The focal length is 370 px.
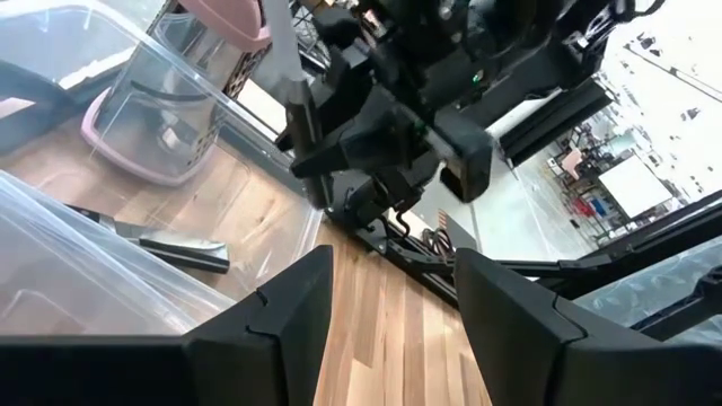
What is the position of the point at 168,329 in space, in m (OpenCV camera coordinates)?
(-0.098, 0.062, 0.182)

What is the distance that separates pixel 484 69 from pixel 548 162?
17.835ft

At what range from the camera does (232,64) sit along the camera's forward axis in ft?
1.077

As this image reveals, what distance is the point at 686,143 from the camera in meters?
4.092

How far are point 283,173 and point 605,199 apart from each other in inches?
202.22

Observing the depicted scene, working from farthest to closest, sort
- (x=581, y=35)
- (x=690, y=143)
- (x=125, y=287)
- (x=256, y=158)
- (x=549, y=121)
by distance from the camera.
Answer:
(x=549, y=121)
(x=690, y=143)
(x=256, y=158)
(x=581, y=35)
(x=125, y=287)

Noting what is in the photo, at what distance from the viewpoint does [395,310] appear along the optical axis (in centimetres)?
57.1

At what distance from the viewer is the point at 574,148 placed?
4.858m

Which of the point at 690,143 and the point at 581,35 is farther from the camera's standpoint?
the point at 690,143

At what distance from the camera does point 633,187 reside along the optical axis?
4.392 metres

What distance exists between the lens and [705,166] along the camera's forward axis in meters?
3.971

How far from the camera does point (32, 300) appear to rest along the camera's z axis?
0.645ft

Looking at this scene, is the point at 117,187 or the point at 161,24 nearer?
the point at 161,24

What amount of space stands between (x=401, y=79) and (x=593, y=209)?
5.300 metres

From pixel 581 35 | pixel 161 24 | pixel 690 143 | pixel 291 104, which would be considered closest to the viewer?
pixel 291 104

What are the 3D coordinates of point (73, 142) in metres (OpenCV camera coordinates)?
(-0.293, -0.065, 0.366)

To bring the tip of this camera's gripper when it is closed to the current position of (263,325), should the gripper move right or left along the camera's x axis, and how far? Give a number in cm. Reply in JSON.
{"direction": "left", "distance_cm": 2.7}

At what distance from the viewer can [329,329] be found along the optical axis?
18.08 inches

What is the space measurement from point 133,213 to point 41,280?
0.197m

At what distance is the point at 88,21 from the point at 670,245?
76.5 centimetres

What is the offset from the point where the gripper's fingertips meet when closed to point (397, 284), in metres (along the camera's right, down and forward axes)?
(0.047, 0.112, 0.504)

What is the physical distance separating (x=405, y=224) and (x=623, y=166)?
5003mm

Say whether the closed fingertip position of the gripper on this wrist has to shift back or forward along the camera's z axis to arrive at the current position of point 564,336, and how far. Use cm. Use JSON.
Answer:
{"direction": "back", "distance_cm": 5.0}

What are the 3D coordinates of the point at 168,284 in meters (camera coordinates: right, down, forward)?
(-0.107, 0.043, 0.200)

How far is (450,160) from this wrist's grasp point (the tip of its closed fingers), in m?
0.117

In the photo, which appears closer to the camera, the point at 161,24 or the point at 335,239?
the point at 161,24

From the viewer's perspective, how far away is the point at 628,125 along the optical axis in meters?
4.475
